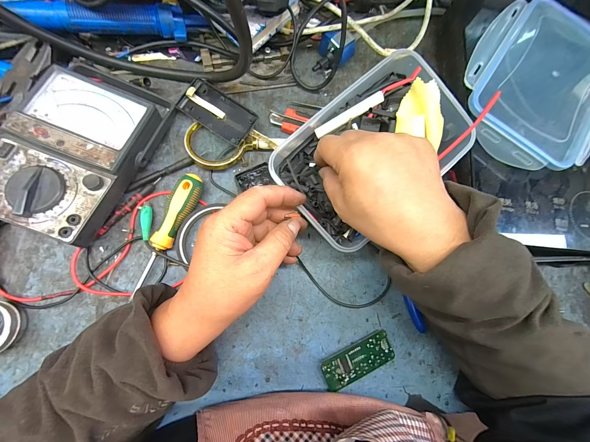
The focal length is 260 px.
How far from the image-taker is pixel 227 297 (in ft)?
0.675

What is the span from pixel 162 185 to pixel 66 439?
235 millimetres

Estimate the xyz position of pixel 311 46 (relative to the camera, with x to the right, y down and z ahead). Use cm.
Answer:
(2.3, -24.8, 37.3)

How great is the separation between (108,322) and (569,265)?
1.804 feet

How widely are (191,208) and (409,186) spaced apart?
0.733 feet

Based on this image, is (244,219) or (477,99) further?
(477,99)

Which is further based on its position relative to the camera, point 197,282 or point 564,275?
point 564,275

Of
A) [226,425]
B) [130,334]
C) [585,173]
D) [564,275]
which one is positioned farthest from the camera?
[564,275]

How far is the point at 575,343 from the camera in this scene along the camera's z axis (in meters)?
0.226

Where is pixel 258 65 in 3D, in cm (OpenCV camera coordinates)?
(-4.9, -20.8, 35.2)

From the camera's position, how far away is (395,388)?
30.5cm

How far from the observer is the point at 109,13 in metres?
0.287

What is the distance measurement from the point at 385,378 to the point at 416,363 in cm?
4.3

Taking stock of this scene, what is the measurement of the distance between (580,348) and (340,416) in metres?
0.219

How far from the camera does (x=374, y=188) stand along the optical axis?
0.205 metres

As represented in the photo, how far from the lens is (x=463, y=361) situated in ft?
0.867

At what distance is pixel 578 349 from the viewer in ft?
0.747

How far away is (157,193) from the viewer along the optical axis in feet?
1.015

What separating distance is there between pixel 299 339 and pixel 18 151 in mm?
345

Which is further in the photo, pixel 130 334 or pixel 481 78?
pixel 481 78

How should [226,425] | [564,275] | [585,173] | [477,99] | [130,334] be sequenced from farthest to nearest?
[564,275], [585,173], [477,99], [226,425], [130,334]

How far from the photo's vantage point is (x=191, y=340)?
0.211 metres

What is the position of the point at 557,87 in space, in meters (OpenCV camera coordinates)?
(0.293, -0.149, 0.293)
